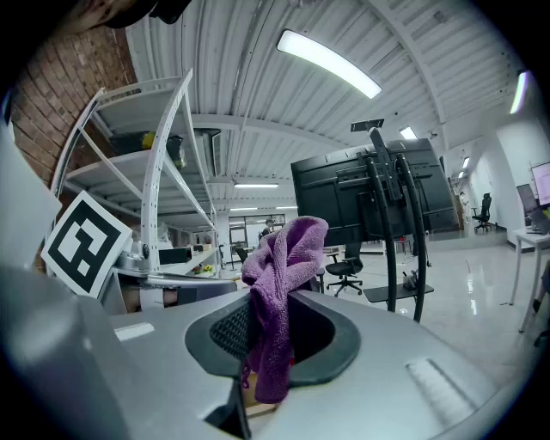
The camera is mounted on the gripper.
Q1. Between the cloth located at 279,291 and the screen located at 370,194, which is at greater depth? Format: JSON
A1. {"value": "screen"}

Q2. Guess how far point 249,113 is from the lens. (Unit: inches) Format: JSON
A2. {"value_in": 62.0}

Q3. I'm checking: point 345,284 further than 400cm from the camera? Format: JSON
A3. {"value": false}

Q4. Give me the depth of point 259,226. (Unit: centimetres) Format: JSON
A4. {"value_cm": 431.8}

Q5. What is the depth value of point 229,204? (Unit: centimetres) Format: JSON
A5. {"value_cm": 396.6}

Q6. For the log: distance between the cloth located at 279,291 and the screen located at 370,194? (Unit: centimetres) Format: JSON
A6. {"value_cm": 89.5}

